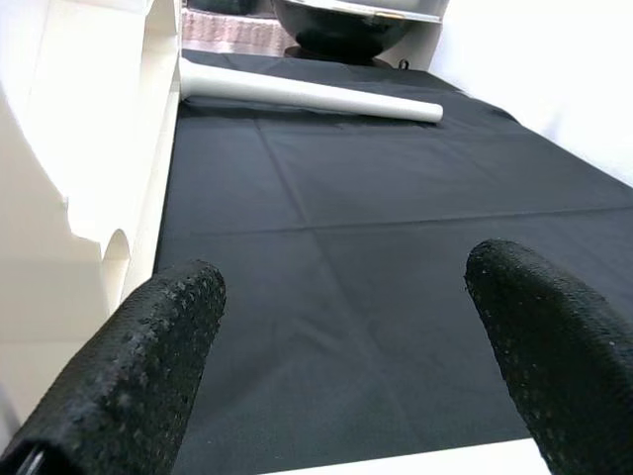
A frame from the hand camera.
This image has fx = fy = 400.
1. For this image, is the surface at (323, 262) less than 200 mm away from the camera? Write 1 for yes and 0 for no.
0
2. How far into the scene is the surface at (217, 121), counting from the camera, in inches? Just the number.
20
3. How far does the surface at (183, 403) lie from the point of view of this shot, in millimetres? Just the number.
75
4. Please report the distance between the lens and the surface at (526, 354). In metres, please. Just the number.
0.08
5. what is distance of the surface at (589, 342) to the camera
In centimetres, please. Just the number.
6
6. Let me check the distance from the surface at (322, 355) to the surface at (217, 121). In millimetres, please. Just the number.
361
